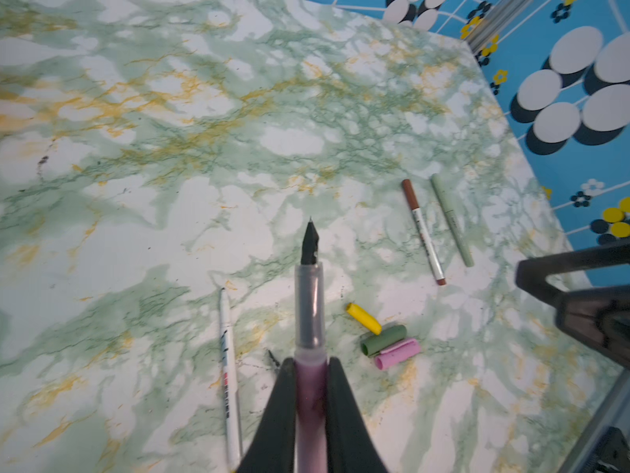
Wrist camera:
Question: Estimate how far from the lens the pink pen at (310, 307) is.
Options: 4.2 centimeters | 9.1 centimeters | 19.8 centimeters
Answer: 9.1 centimeters

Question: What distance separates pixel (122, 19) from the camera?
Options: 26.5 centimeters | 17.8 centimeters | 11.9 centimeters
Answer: 26.5 centimeters

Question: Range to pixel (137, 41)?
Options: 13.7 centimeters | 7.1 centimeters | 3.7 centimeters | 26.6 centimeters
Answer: 26.6 centimeters

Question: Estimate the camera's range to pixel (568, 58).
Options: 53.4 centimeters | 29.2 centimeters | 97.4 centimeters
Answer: 53.4 centimeters

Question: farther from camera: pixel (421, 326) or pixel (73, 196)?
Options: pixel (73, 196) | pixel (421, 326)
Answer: pixel (421, 326)

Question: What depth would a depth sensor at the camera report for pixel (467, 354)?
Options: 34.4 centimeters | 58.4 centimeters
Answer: 34.4 centimeters

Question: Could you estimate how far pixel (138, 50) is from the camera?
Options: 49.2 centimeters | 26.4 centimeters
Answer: 26.4 centimeters

